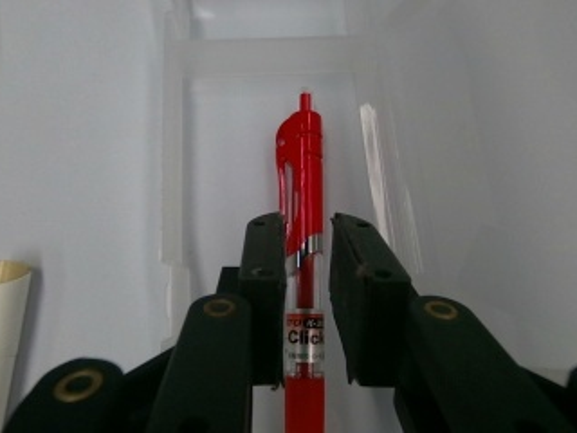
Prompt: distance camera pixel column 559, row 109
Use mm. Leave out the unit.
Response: 157

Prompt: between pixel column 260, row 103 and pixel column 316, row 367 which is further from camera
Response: pixel column 260, row 103

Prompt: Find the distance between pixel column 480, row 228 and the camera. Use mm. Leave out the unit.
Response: 142

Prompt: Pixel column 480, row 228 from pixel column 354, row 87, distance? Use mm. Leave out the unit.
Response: 70

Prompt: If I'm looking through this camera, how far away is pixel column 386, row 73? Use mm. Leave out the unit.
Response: 156

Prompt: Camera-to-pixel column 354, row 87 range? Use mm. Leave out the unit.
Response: 153

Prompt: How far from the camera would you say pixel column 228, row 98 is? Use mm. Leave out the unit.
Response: 148

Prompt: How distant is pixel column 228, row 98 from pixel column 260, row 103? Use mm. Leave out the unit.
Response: 12

